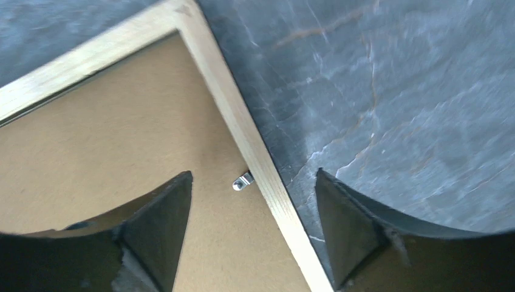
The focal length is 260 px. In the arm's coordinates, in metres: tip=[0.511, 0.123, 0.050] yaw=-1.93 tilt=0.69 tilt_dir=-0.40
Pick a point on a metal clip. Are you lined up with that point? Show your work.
Metal clip: at (243, 180)
Going straight down, the gripper lands at: (252, 169)
Offset right in the image ≈ -0.006 m
Offset up in the image ≈ -0.014 m
Image right, in the arm's axes = (cos(yaw), sin(yaw)) = (cos(-1.93), sin(-1.93)) = (-0.352, -0.936)
Image up, in the arm's axes = (-sin(yaw), cos(yaw)) = (0.936, -0.352)
Move = offset right × image right + offset up × image up = -0.006 × (-0.352, -0.936) + (-0.014) × (0.936, -0.352) = (-0.011, 0.011) m
New position = tip + move = (0.511, 0.123) + (-0.011, 0.011) = (0.500, 0.134) m
Distance to move = √((-0.011)² + 0.011²) = 0.016 m
Lined up (within 0.02 m)? 0.016 < 0.02, so yes
